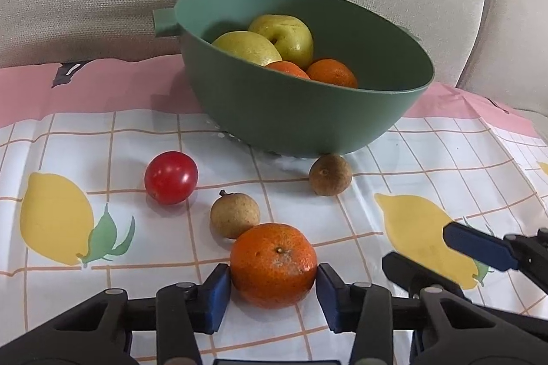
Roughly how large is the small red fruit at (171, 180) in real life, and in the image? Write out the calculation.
Physical size ~ 3.0 cm
Edge pixels: (171, 151), (171, 204)
Apparent size = 204 - 151 = 53 px
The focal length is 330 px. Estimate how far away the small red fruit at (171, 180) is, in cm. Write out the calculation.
Distance from the camera = focal length * physical size / apparent size = 330 * 3.0 / 53 = 18.7 cm
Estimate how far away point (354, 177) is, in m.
0.235
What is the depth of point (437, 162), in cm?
27.5
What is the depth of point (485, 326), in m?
0.071
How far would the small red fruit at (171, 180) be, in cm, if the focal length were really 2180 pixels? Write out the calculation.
Distance from the camera = focal length * physical size / apparent size = 2180 * 3.0 / 53 = 123.4 cm
